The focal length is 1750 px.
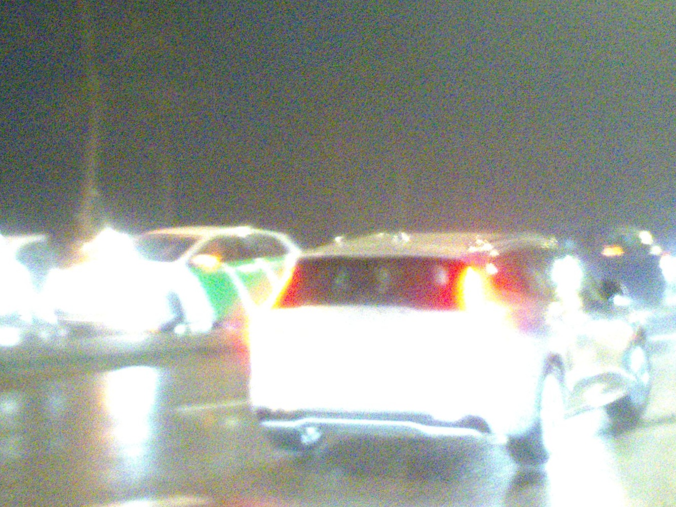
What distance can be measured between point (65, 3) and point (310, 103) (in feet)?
64.7

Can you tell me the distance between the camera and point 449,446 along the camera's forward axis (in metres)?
9.68

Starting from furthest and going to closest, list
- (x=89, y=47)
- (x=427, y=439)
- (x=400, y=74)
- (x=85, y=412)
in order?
1. (x=400, y=74)
2. (x=89, y=47)
3. (x=85, y=412)
4. (x=427, y=439)

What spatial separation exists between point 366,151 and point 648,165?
19455 millimetres

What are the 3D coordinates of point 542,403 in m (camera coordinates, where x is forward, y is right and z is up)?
(10.30, 1.20, -0.88)

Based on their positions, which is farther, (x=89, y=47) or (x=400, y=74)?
(x=400, y=74)

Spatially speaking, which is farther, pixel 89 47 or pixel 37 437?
pixel 89 47

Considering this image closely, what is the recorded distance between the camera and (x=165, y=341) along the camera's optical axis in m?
19.3

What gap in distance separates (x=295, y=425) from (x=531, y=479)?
1441 millimetres

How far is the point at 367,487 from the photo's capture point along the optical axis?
10029mm

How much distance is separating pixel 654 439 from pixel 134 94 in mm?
29259

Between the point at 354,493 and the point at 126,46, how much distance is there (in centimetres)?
3215

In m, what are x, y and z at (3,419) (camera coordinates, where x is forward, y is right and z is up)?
(13.25, -2.54, -1.25)

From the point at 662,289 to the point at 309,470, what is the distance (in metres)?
23.2

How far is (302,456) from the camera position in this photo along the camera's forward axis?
10.9 meters

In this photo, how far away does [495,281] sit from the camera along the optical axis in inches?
395

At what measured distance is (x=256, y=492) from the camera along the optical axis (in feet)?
32.6

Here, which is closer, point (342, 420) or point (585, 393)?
point (342, 420)

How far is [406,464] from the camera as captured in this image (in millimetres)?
10809

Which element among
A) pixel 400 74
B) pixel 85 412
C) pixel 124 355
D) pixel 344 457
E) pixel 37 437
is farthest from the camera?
pixel 400 74

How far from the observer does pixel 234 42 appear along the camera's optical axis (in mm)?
52800

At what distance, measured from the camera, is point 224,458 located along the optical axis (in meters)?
10.3

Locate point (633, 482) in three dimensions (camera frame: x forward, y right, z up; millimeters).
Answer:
(10442, 1759, -1353)
